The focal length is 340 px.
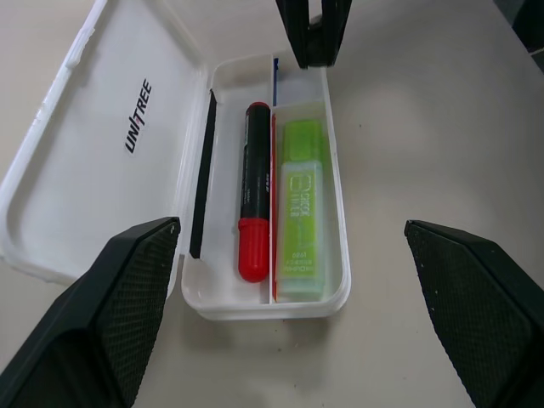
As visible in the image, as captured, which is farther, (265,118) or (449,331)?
(265,118)

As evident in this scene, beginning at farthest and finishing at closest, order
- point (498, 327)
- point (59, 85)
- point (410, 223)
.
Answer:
point (59, 85) > point (410, 223) > point (498, 327)

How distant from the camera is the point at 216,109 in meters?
0.263

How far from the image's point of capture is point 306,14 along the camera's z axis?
0.172 m

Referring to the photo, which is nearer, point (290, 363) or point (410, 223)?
point (410, 223)

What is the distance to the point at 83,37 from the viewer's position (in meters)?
0.159

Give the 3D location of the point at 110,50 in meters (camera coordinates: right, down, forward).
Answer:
(-0.085, -0.081, 0.175)

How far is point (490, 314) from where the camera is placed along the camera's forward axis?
2.53 inches

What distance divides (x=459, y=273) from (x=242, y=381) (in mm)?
135

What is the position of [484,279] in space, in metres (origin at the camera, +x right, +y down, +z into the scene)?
(0.042, 0.015, 0.066)

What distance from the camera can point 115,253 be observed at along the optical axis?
0.071m

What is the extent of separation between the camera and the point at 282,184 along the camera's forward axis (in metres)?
0.204

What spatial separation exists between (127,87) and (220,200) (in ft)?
0.281

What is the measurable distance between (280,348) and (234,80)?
8.32 inches

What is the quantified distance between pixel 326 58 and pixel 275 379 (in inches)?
6.84

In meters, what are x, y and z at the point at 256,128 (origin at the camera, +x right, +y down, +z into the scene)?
(-0.010, -0.051, 0.224)

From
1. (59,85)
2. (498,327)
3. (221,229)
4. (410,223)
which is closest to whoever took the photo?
(498,327)

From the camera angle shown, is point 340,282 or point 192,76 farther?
point 192,76

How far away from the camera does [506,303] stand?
0.060 meters

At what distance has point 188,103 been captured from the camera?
239 mm

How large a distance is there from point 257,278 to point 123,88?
0.411 feet

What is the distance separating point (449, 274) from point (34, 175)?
5.78 inches

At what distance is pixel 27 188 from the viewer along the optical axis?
127 millimetres
